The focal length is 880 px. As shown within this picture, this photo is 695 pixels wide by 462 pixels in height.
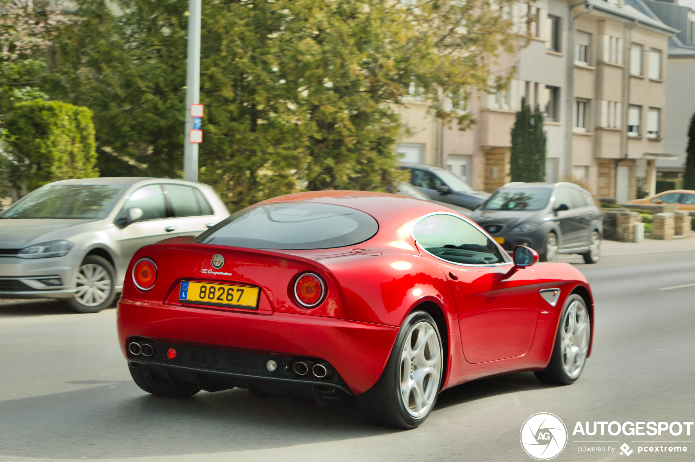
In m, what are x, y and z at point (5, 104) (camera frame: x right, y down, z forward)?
(-6.40, -2.38, 16.55)

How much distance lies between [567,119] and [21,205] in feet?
121

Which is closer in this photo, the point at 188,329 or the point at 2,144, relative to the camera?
the point at 188,329

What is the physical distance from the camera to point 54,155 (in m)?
14.5

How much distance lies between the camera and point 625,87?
4925 cm

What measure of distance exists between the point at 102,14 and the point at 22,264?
8957 millimetres

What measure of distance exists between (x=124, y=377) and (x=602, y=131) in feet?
144

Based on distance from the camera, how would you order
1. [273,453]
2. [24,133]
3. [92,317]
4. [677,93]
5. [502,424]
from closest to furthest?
[273,453] < [502,424] < [92,317] < [24,133] < [677,93]

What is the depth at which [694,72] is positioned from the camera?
6338 centimetres

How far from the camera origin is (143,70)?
16500 millimetres

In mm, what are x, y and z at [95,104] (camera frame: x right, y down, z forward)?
(-4793, -2403, 16812)

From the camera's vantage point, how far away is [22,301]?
36.2ft

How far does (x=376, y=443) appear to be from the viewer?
15.4ft

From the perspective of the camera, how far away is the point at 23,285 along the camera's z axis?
938 cm

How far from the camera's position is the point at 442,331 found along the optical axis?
17.1ft

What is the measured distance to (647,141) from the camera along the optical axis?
52.6m

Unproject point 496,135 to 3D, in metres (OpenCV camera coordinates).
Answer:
(6.29, -4.03, 37.31)

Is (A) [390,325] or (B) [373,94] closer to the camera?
(A) [390,325]

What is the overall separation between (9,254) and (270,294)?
18.9ft

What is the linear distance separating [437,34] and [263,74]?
537cm

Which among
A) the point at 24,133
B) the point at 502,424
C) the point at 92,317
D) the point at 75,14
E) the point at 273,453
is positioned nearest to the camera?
the point at 273,453

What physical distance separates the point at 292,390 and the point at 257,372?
0.69 feet
